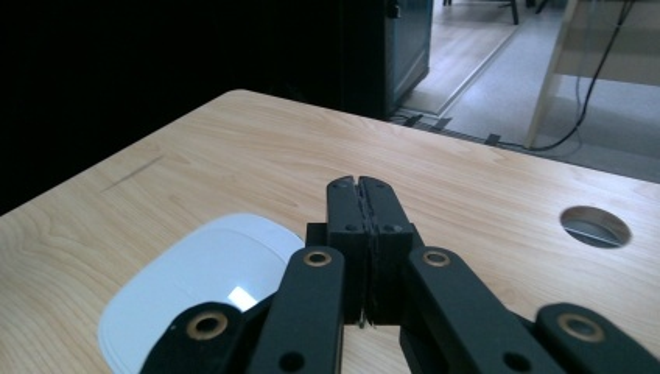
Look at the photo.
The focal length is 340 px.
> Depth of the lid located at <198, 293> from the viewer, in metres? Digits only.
0.279
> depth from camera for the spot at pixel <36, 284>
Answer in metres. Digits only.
0.315
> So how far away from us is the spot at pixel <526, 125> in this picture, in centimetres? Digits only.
151.7
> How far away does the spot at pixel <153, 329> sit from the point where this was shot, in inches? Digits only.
10.2
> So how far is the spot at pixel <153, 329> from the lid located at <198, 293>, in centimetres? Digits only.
4.0
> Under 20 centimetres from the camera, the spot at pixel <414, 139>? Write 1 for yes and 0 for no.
0
